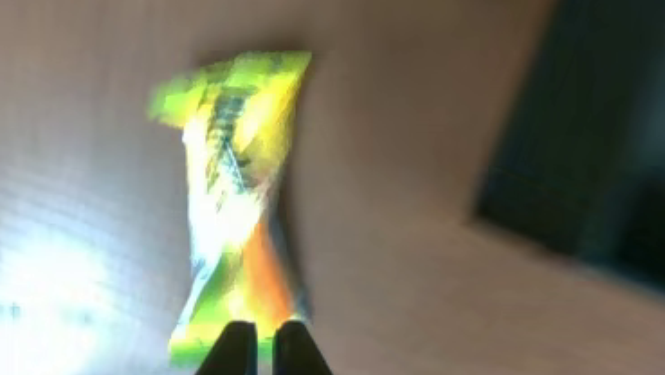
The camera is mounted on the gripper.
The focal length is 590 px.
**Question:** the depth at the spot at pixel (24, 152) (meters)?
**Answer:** 0.223 m

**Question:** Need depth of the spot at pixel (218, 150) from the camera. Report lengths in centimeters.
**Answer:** 21.9 cm

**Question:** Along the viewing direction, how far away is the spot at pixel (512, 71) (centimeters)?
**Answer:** 25.0 cm

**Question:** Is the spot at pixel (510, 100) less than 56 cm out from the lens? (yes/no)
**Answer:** yes

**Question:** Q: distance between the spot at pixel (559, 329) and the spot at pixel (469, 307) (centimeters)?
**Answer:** 4.1 cm

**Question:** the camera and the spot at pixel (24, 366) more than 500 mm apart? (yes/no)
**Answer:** no

